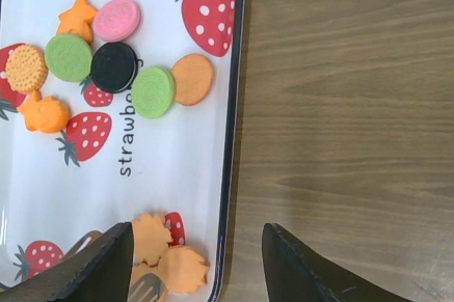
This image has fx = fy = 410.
In this photo, would you say the white strawberry tray at [56, 187] is down or up from the pink cookie at [118, 18]? Down
In the robot's view, is the pink cookie at [118, 18] wider than 2.8 cm? Reply YES or NO. YES
In the displayed image, does the black cookie at [113, 71] lie down or up relative to the white strawberry tray at [56, 187]? Up
In which direction, left or right, would the pink cookie at [118, 18] need to slide to be horizontally centred in this wrist-camera image? Right
